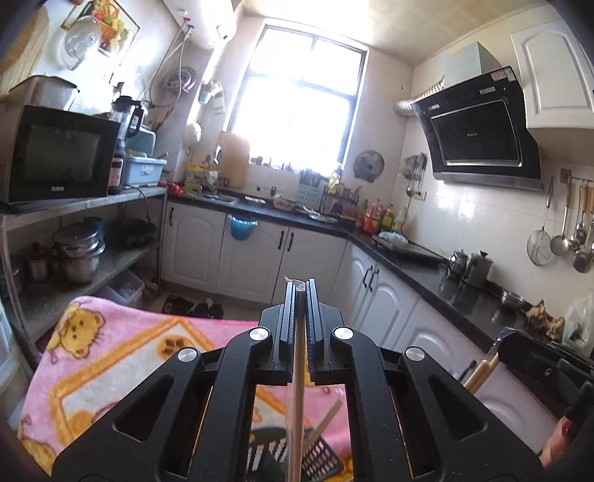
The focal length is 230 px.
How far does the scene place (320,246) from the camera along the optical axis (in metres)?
1.528

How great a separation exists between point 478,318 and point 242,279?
138.1 cm

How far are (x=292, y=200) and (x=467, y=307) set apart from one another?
1.567 metres

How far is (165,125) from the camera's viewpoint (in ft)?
4.575

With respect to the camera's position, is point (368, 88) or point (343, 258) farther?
point (368, 88)

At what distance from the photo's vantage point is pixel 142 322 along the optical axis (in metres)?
0.441

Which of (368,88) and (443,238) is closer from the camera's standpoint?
(443,238)

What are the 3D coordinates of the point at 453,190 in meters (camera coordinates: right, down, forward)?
(1.069, -0.313, 1.279)

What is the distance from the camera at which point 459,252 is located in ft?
3.195

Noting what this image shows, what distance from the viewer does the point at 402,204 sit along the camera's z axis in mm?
1851

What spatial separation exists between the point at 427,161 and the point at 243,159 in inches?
61.21

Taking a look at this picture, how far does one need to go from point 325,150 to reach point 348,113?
47.9 centimetres

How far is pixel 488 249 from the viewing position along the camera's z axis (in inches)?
36.39

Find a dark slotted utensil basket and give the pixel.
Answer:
(319, 458)

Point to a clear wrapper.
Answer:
(296, 389)

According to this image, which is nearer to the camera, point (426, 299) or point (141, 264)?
point (426, 299)

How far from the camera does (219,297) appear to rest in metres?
1.540

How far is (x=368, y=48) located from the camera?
5.698 feet

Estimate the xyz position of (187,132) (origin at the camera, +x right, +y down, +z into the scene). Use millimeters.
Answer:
(-844, -807, 1500)

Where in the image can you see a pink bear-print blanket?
(111, 356)
